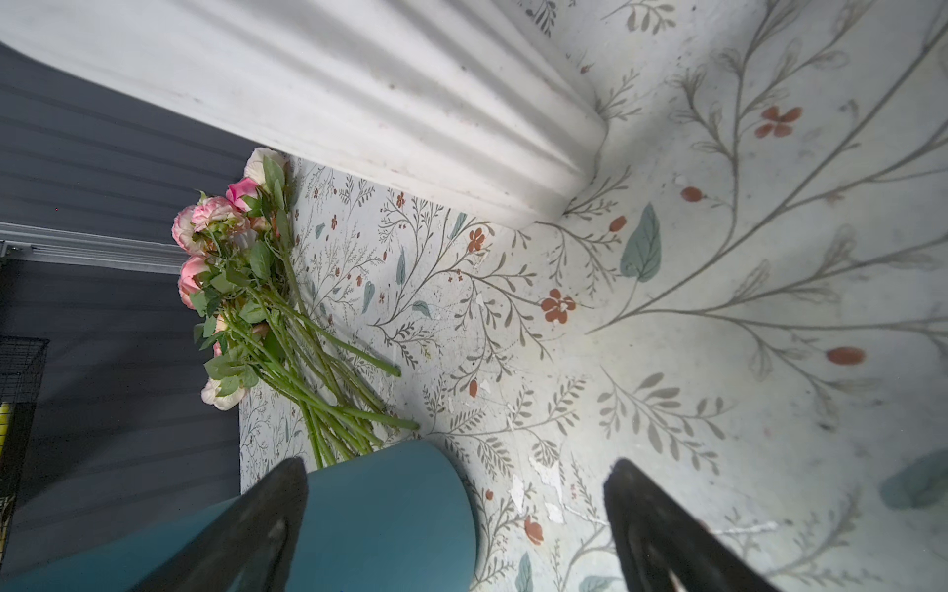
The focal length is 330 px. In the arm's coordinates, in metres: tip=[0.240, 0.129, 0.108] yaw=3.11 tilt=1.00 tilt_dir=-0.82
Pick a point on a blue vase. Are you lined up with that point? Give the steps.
Blue vase: at (386, 533)
Where the gripper would land if lowered straight down: (603, 424)
Error right in the image ≈ -0.086 m
Error up in the image ≈ -0.054 m
Image right, in the arm's axes = (cos(yaw), sin(yaw)) = (cos(3.11), sin(3.11)) = (-1.000, 0.032)
Image up, in the arm's axes = (-sin(yaw), cos(yaw)) = (-0.032, -1.000)
Move = error right × image right + error up × image up = -0.086 × (-1.000, 0.032) + (-0.054) × (-0.032, -1.000) = (0.088, 0.051) m
Goal = tip + move = (0.240, 0.129) + (0.088, 0.051) = (0.328, 0.180) m
Length of the move = √(0.088² + 0.051²) = 0.102 m
Lined up (within 0.02 m)? 0.102 ≥ 0.02, so no
